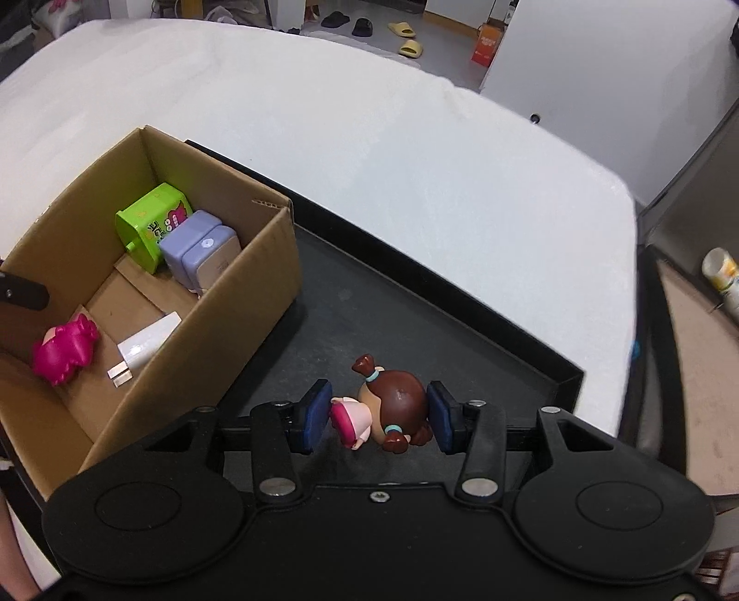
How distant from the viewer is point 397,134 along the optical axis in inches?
15.10

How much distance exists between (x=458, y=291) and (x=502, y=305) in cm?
6.8

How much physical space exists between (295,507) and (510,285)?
0.29m

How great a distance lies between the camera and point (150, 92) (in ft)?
1.21

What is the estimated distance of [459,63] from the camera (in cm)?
157.2

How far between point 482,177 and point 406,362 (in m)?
0.25

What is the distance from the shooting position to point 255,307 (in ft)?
0.60

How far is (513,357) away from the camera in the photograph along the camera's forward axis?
261mm

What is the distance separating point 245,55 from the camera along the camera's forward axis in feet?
1.47

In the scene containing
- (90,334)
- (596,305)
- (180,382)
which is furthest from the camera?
(596,305)

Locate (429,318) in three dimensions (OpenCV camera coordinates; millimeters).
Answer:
(38, 10, 266)

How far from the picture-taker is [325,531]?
4.6 cm

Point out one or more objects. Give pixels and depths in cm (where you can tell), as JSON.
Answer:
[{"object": "open cardboard box", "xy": [259, 296], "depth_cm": 18.2}, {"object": "white cloth-covered worktop", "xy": [415, 153], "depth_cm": 37.0}, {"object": "little brown-haired doll", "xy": [392, 407], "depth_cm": 12.0}, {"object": "shallow black tray", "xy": [461, 305], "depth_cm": 25.4}, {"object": "magenta toy", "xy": [65, 352]}]

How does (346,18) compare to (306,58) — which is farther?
(346,18)

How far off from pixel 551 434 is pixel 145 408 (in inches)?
6.31

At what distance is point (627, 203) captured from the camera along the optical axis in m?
0.42

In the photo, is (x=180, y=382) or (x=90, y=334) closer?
(x=180, y=382)

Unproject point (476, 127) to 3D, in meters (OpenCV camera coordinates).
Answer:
(0.136, -0.250, 0.423)
